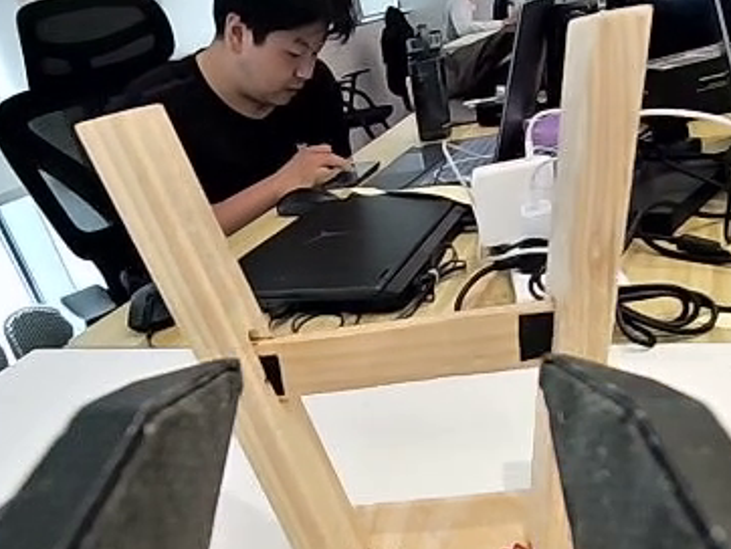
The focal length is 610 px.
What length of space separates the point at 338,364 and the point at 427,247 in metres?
0.456

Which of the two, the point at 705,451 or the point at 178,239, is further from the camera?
the point at 178,239

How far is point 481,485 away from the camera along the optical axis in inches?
13.35

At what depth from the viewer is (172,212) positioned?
227 mm

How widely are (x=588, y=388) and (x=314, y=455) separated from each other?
19.6 cm

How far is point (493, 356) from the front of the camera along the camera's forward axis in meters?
0.231

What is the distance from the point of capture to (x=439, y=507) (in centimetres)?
29.5

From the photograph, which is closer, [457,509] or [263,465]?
[263,465]

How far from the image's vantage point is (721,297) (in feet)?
1.629

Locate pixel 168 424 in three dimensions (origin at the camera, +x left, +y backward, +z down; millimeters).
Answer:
(24, -74, 18)

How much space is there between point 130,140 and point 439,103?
1188mm

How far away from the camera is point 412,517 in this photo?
293 mm

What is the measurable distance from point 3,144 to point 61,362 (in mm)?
730

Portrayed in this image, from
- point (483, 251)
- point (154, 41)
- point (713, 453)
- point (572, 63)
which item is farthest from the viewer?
point (154, 41)

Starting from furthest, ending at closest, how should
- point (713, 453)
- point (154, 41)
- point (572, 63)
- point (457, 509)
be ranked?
1. point (154, 41)
2. point (457, 509)
3. point (572, 63)
4. point (713, 453)

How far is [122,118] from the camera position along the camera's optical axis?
8.66 inches

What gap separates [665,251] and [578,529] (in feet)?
1.902

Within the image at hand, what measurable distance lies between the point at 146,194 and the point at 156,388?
157 mm

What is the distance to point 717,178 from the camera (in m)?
0.717

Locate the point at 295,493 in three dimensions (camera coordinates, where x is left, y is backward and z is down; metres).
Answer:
(0.028, -0.242, 0.089)

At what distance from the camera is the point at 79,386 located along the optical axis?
0.569 meters

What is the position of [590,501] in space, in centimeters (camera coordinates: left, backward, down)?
(-3.0, -7.7, 3.0)

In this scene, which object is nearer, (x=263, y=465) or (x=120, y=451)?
(x=120, y=451)
